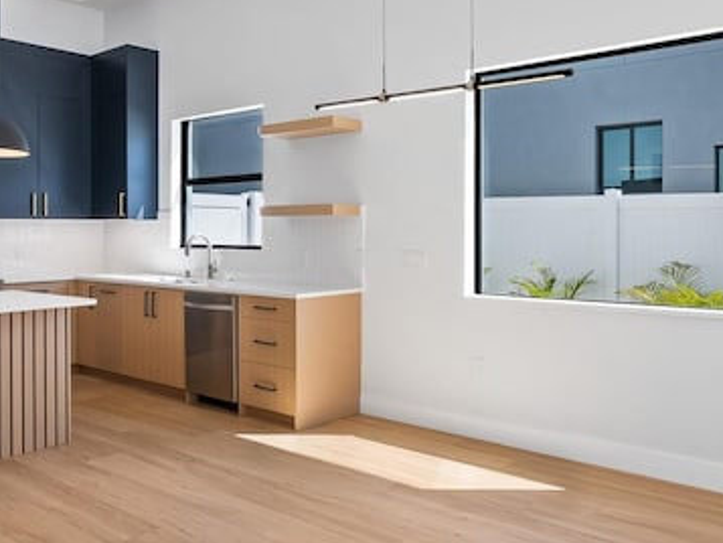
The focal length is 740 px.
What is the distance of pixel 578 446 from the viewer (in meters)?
4.12

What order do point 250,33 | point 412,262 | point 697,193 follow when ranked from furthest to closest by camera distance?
point 250,33 → point 412,262 → point 697,193

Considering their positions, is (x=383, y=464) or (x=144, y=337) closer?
(x=383, y=464)

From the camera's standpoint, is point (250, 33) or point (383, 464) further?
point (250, 33)

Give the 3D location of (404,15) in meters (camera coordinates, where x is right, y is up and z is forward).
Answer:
(0.28, 1.68, 4.78)

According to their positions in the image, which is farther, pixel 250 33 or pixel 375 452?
pixel 250 33

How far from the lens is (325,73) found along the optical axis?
524 centimetres

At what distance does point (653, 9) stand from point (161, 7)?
4.48 m

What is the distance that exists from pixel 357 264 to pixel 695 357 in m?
2.29

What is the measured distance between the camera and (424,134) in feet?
15.5

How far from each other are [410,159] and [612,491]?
2323 mm

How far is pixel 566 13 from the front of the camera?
13.3ft

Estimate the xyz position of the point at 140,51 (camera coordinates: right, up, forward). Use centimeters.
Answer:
(-193, 193, 644)

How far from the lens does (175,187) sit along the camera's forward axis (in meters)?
6.57

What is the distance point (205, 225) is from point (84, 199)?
1.25 metres

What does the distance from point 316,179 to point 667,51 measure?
8.20 feet

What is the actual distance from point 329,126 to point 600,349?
2246 mm

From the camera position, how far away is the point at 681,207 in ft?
13.2

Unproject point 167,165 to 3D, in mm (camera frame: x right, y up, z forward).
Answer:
(-1722, 949, 6557)

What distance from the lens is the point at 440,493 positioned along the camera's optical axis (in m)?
3.68

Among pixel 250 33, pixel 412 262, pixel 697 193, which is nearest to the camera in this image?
pixel 697 193

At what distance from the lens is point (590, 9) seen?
3.96m

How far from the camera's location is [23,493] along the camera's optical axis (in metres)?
3.68
